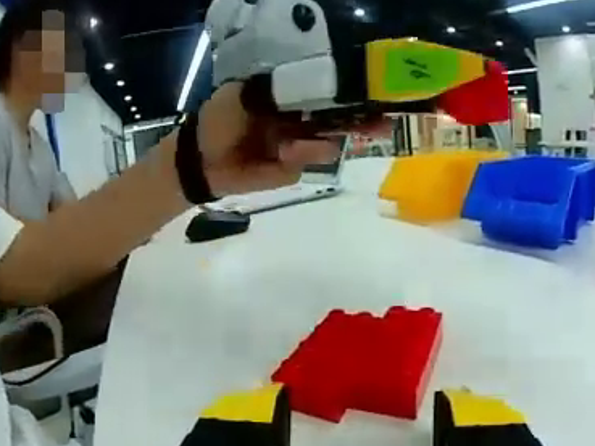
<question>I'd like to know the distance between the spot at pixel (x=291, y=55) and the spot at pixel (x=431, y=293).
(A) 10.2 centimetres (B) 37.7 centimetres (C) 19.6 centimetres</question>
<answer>C</answer>
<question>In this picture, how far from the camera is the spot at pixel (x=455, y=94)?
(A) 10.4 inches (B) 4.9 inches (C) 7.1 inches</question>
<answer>B</answer>
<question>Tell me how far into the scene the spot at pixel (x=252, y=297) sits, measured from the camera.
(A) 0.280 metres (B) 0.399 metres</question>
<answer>A</answer>
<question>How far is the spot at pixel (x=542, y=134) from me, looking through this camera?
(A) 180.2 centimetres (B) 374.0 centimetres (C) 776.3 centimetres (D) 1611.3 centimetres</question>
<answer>B</answer>
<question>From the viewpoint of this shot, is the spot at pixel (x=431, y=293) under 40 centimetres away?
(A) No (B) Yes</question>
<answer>B</answer>
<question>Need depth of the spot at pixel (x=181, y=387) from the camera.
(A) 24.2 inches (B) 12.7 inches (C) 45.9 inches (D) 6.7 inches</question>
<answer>D</answer>
